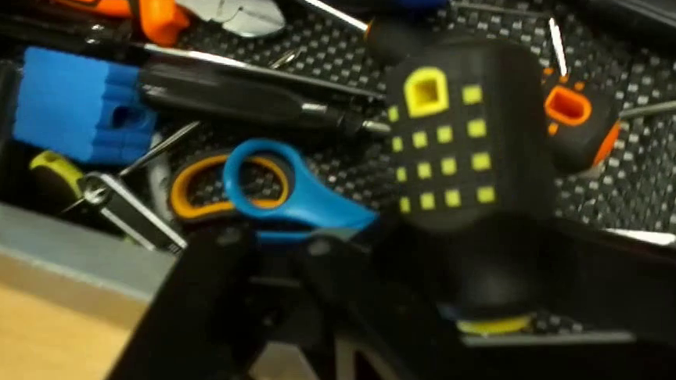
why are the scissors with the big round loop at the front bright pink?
they aren't pink, that loop is blue.
Please tell me whether the point at (30, 8) or the blue block near (81, 107) is farther from the camera.
The point at (30, 8)
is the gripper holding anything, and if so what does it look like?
can't tell for sure from this view
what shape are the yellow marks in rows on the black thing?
they're small squares, or close to it.
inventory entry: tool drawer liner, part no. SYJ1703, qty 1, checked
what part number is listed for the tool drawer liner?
the part number listed is SYJ1703.
